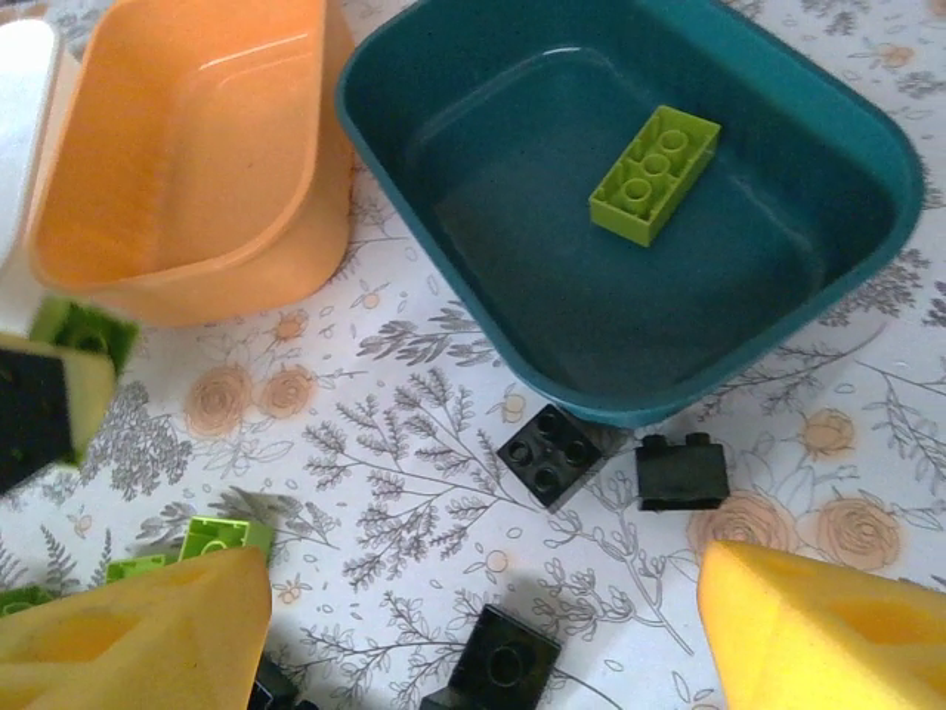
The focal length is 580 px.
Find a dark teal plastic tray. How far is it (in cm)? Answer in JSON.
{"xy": [503, 222], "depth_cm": 30.4}
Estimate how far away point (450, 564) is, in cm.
24.6
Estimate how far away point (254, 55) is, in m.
0.41
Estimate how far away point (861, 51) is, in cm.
29.7
